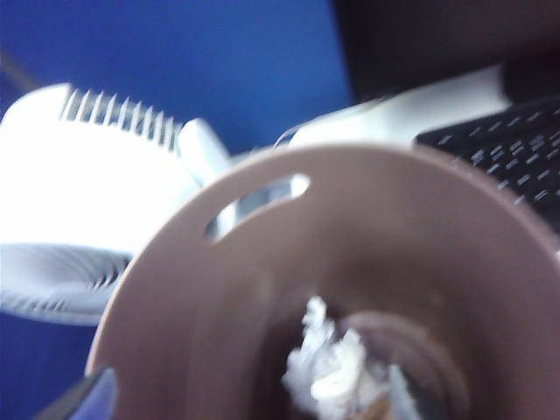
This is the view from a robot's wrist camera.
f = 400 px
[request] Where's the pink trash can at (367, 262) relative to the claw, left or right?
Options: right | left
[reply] right
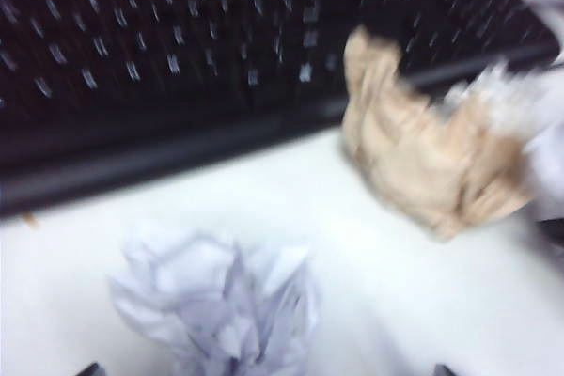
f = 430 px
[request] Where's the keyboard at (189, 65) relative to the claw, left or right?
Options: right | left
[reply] left
